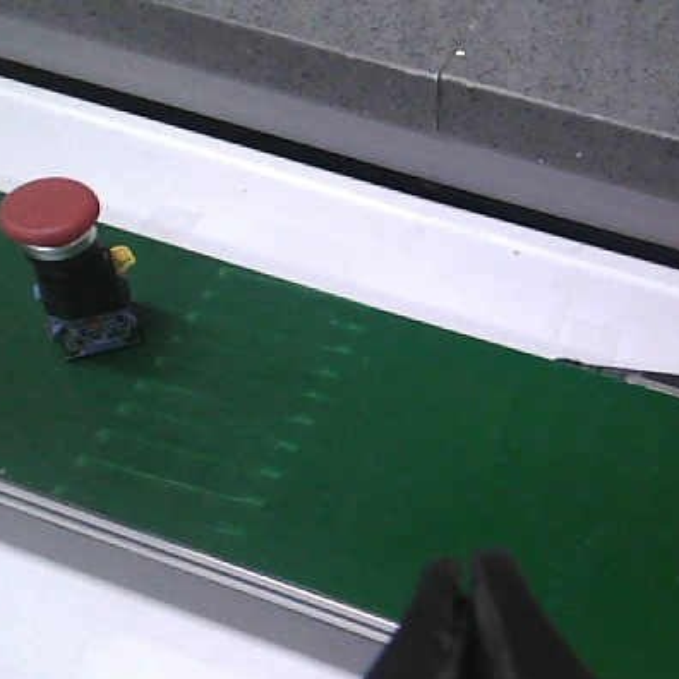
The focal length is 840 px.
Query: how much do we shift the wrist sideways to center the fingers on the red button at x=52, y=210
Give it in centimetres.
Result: Measured sideways from the fingers, the position of the red button at x=52, y=210 is 16.5 centimetres to the left.
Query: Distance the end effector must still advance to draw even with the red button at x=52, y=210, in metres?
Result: The gripper's remaining advance to be level with the red button at x=52, y=210 is 0.238 metres.
